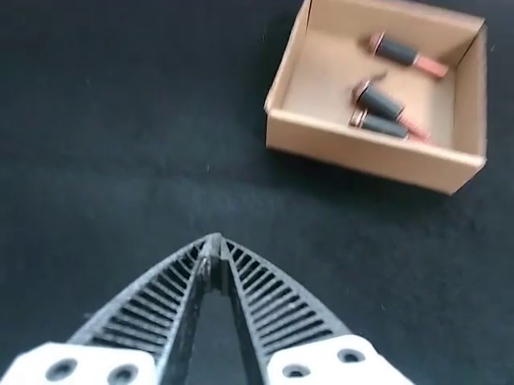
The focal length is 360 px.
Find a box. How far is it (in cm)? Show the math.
Pixel: (361, 153)
Edges: (282, 59), (486, 111)
Size in pixels = √((486 − 282)² + (111 − 59)²) = 211 px
Real size ≈ 16.0 cm
Distance = focal length × real size ÷ size in pixels = 360 × 16.0 ÷ 211 = 27.3 cm
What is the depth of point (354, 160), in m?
0.28
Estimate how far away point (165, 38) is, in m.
0.35
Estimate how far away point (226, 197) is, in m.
0.27
